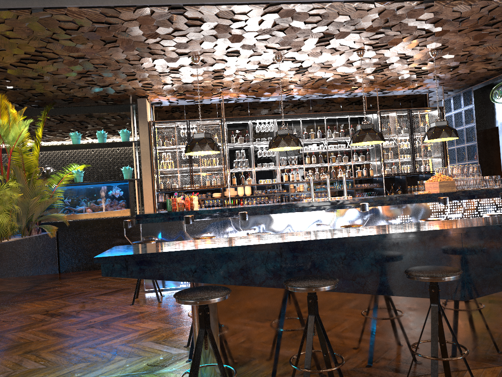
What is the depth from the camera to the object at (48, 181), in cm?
935.7
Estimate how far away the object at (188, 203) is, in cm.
696.4
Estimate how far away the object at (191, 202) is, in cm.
686.0
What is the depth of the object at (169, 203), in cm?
668.4
